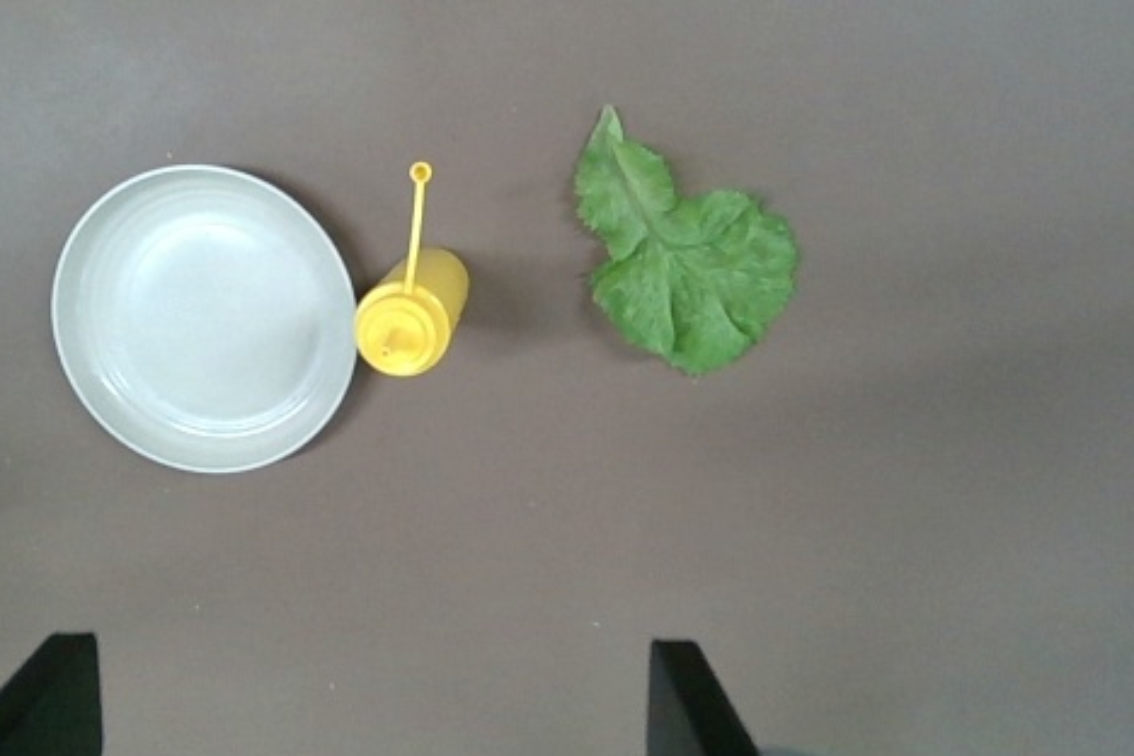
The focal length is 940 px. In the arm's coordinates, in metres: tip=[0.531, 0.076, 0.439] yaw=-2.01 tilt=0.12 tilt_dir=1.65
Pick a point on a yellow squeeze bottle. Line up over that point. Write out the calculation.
Yellow squeeze bottle: pixel (408, 316)
Going straight down, the gripper lands at: (494, 292)
Error right in the picture ≈ -0.033 m
Error up in the picture ≈ 0.011 m, after correcting for the viewing angle (in raw pixels, the point is below the landing spot)
Picture right, in the arm's axes = (cos(yaw), sin(yaw)) = (cos(-2.01), sin(-2.01)) = (-0.425, -0.905)
Picture up, in the arm's axes = (-sin(yaw), cos(yaw)) = (0.905, -0.425)
Move = error right * picture right + error up * picture up = -0.033 * (-0.425, -0.905) + 0.011 * (0.905, -0.425) = (0.024, 0.025) m
New position = tip + move = (0.531, 0.076) + (0.024, 0.025) = (0.555, 0.101) m
Distance to move = sqrt(0.024^2 + 0.025^2) = 0.035 m
Already lined up (within 0.02 m)? 0.035 >= 0.02, so no
